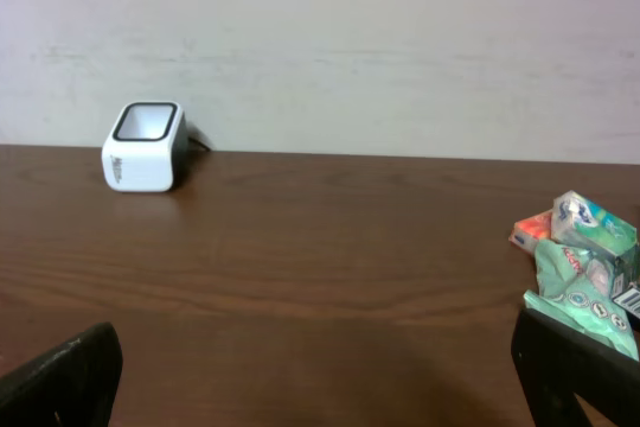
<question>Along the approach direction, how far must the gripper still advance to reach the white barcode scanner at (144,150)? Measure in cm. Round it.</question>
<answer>38 cm.</answer>
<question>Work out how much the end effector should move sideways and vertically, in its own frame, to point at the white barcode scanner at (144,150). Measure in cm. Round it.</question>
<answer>Left: 20 cm, then down: 5 cm.</answer>
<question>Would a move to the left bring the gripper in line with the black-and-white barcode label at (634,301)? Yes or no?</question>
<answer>No.</answer>
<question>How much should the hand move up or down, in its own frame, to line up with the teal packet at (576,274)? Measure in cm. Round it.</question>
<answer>Down: 11 cm.</answer>
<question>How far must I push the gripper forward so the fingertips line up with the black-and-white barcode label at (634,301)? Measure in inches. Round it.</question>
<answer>6 in.</answer>
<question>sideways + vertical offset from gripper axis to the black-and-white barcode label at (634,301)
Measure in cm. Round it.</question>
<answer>Right: 24 cm, then down: 11 cm.</answer>
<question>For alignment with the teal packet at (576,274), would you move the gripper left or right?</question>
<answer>Right.</answer>
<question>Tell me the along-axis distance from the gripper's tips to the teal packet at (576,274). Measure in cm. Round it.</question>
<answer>19 cm.</answer>
